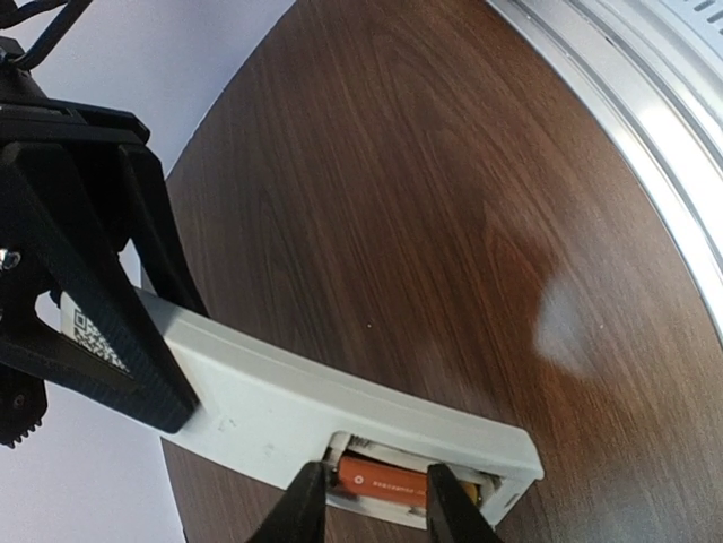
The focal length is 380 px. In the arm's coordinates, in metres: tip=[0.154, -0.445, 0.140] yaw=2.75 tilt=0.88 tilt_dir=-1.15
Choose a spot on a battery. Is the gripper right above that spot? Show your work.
Battery: pixel (382, 482)
Spot straight below the gripper: (375, 480)
Gap right in the picture ≈ 0.003 m
Gap up in the picture ≈ 0.000 m
Picture right, in the arm's axes = (cos(yaw), sin(yaw)) = (cos(2.75), sin(2.75)) = (-0.924, 0.382)
Picture up, in the arm's axes = (-sin(yaw), cos(yaw)) = (-0.382, -0.924)
Move = gap right * picture right + gap up * picture up = 0.003 * (-0.924, 0.382) + 0.000 * (-0.382, -0.924) = (-0.003, 0.001) m
New position = tip + move = (0.154, -0.445) + (-0.003, 0.001) = (0.151, -0.444) m
Length of the move = sqrt((-0.003)^2 + 0.001^2) = 0.003 m
Lined up (within 0.02 m)? 0.003 < 0.02, so yes
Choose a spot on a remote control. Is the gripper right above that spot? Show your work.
Remote control: pixel (282, 396)
Spot straight below the gripper: (375, 480)
Gap right in the picture ≈ -0.009 m
Gap up in the picture ≈ 0.025 m
Picture right, in the arm's axes = (cos(yaw), sin(yaw)) = (cos(2.75), sin(2.75)) = (-0.924, 0.382)
Picture up, in the arm's axes = (-sin(yaw), cos(yaw)) = (-0.382, -0.924)
Move = gap right * picture right + gap up * picture up = -0.009 * (-0.924, 0.382) + 0.025 * (-0.382, -0.924) = (-0.001, -0.027) m
New position = tip + move = (0.154, -0.445) + (-0.001, -0.027) = (0.153, -0.472) m
Length of the move = sqrt((-0.001)^2 + (-0.027)^2) = 0.027 m
Lined up (within 0.02 m)? 0.027 >= 0.02, so no
